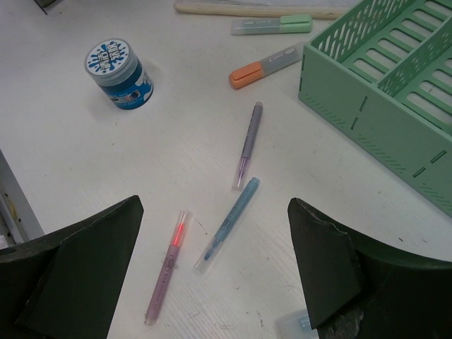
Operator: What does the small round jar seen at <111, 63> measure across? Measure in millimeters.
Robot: 60 millimeters
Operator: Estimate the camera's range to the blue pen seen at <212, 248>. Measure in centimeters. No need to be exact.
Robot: 30 centimeters
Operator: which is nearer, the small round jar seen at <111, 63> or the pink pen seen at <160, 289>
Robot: The pink pen
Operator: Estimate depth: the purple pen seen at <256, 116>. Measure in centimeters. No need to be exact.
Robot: 35 centimeters
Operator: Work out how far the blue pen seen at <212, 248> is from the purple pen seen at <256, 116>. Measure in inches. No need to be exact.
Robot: 7 inches
